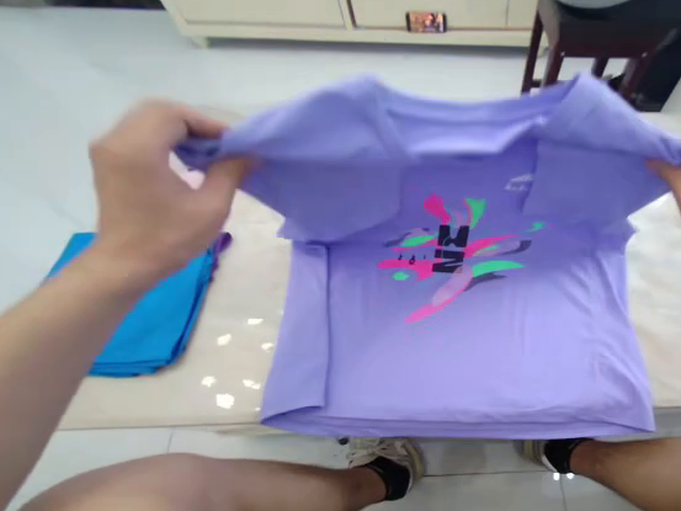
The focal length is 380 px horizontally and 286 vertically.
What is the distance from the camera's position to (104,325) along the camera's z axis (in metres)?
0.314

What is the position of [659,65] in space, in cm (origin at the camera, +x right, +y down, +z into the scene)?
(78.9, -64.6, 93.3)

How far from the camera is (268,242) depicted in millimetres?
594

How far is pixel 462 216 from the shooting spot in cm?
49.9

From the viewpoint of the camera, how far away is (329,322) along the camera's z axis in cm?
48.6

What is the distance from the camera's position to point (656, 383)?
1.051 ft

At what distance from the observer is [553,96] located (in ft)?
0.936

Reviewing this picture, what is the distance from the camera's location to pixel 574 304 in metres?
0.419

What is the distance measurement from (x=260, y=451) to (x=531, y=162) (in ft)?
2.733

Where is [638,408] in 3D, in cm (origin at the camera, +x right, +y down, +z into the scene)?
(30.4, 20.7, 30.0)

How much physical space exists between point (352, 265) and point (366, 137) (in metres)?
0.258

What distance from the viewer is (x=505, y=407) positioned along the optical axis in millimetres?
349

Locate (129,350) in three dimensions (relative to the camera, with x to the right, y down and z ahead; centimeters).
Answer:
(-21.3, 14.2, 48.7)

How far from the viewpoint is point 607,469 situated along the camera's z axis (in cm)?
34.5
